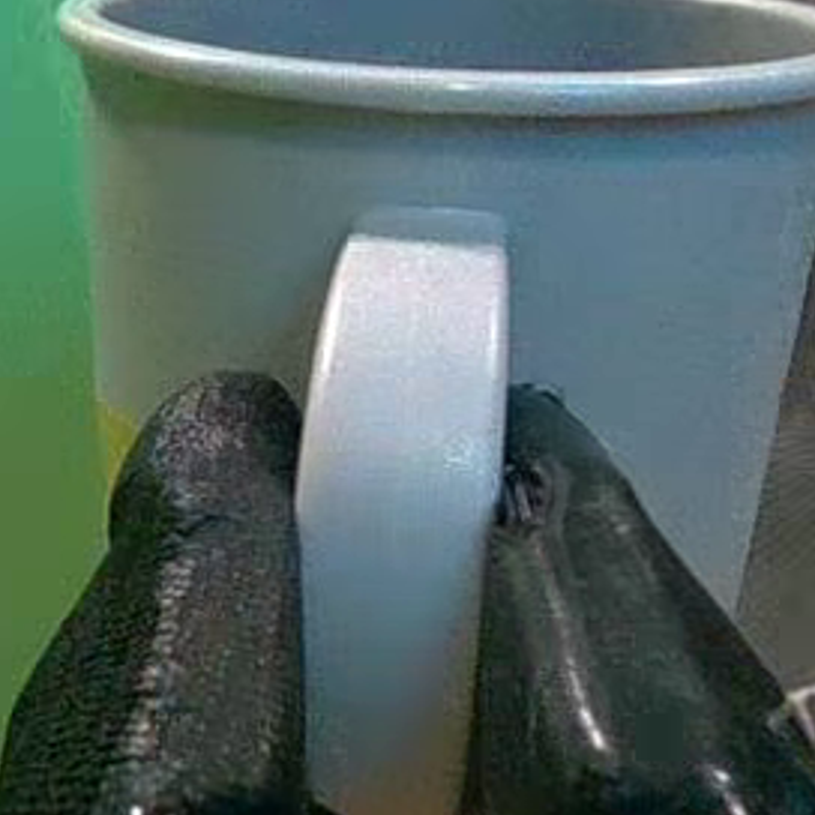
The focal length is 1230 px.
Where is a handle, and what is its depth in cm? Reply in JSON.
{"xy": [403, 450], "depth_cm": 7.3}
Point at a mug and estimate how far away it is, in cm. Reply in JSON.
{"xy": [403, 193], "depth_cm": 9.4}
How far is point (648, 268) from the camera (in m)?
0.10
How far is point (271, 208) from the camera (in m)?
0.10
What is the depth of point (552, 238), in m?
0.10
